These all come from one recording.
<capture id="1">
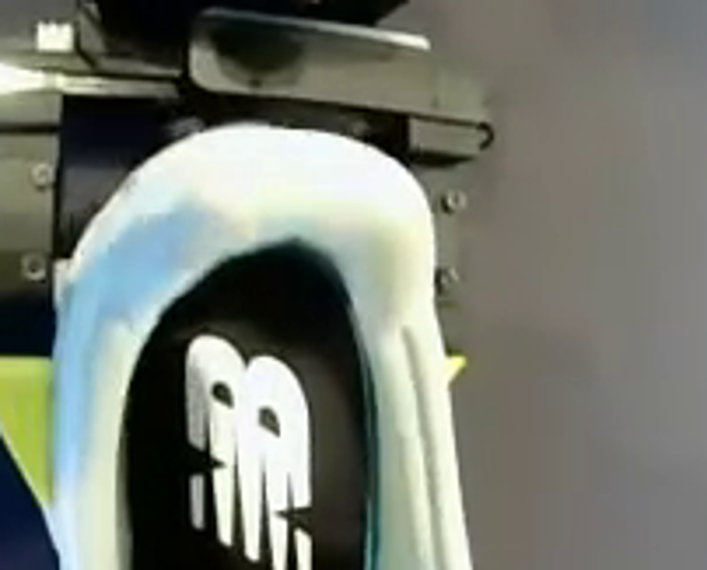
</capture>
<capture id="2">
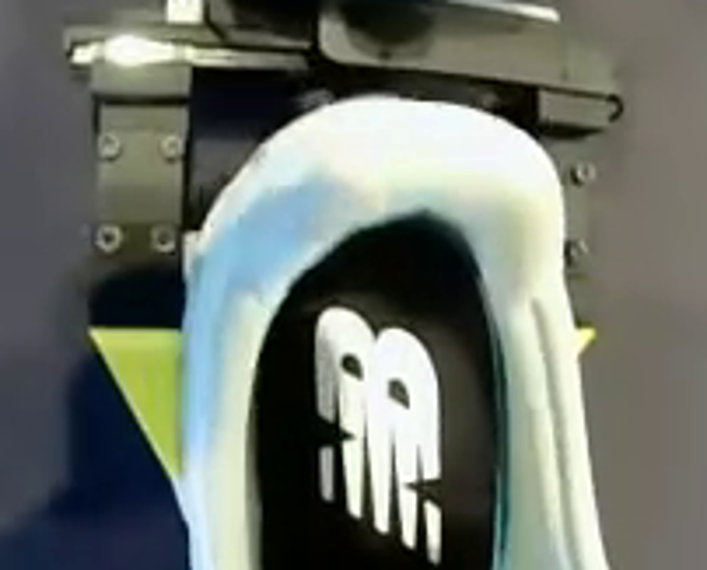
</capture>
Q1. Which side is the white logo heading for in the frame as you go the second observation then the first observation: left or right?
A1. left

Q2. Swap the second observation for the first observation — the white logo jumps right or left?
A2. left

